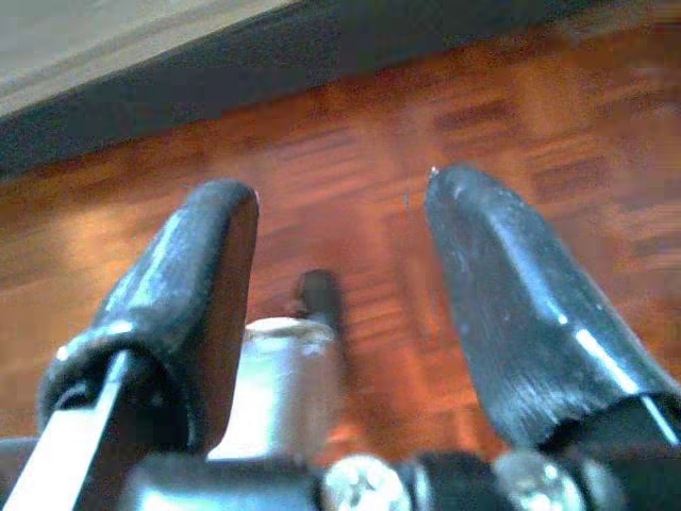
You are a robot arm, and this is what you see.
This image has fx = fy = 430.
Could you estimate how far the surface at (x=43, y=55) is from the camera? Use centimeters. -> 41.0cm
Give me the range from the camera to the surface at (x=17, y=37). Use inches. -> 15.0in
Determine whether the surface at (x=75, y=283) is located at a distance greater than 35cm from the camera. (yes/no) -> yes
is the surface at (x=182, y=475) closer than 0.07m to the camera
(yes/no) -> yes
